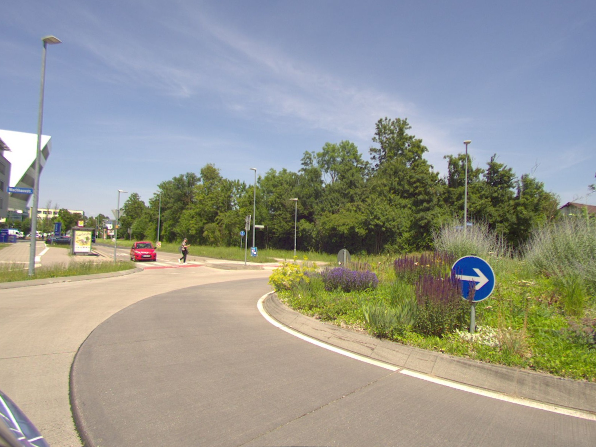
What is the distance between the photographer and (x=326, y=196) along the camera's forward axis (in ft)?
147

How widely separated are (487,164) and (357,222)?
513 inches

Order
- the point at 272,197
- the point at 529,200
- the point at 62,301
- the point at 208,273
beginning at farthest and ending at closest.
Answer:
the point at 272,197 → the point at 529,200 → the point at 208,273 → the point at 62,301

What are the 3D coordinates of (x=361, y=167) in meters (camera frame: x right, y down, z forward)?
(9.07, -7.67, 52.43)

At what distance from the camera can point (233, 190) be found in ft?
238

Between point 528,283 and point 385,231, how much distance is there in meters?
31.2

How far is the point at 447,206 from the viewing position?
36.8m

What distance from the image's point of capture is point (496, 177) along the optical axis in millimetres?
34026

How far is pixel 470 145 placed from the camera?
2463 centimetres

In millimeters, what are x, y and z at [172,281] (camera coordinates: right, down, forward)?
(-5359, 2420, 15927)

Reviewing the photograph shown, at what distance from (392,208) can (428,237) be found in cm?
503

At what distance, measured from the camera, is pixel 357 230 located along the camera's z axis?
37516 millimetres

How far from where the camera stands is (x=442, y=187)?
38030 millimetres

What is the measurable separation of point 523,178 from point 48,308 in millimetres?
36721

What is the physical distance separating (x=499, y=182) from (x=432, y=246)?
27.0ft

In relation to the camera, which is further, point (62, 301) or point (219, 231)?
point (219, 231)

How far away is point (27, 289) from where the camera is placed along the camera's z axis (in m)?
12.1

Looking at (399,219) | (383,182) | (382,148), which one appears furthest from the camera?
(382,148)

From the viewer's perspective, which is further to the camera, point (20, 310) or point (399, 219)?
point (399, 219)

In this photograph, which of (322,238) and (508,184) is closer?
(508,184)

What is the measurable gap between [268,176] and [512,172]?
36195 mm

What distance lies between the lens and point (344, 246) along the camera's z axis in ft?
130

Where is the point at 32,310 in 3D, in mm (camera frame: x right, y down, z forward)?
(-5938, 1901, 8350)
